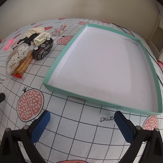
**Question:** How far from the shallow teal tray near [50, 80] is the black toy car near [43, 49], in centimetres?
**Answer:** Approximately 9.2 cm.

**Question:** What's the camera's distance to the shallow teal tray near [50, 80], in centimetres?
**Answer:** 12.3 cm, roughly.

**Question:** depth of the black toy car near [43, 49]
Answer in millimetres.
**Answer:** About 158 mm from the camera.

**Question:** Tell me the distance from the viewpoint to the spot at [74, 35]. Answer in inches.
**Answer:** Approximately 9.4 in.

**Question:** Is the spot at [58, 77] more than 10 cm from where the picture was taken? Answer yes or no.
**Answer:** Yes.

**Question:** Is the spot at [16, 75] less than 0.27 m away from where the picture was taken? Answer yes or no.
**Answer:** Yes.

